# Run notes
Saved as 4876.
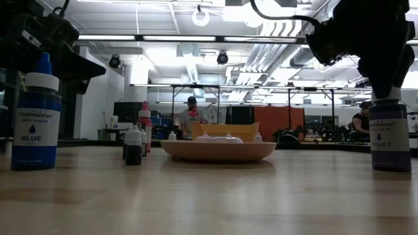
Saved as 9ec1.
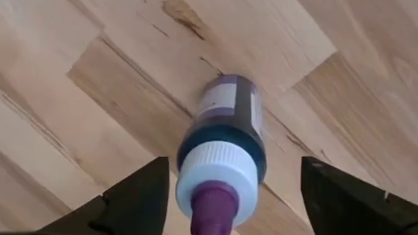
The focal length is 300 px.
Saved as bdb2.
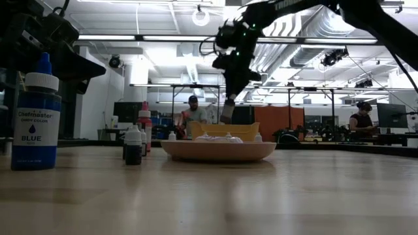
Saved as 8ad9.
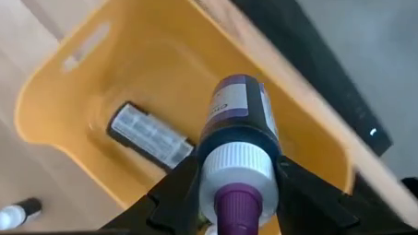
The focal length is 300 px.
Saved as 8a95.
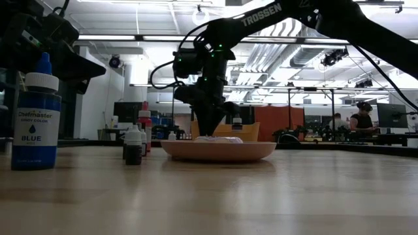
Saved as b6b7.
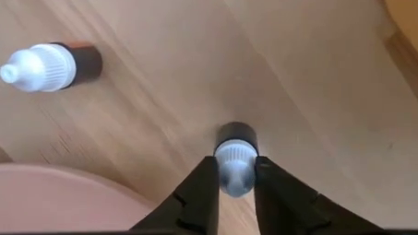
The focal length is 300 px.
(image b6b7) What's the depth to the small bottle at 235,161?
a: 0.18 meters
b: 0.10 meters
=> b
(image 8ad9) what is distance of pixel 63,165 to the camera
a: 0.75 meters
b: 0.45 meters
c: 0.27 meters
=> c
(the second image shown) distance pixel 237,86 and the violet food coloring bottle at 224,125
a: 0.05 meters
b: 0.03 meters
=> a
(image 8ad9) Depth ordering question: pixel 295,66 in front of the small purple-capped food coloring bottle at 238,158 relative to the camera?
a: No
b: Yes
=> a
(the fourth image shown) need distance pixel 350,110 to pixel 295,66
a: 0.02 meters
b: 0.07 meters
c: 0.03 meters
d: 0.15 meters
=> d
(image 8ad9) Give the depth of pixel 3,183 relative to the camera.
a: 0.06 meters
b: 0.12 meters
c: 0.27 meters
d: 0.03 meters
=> c
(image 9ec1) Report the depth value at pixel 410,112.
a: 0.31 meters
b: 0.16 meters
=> b
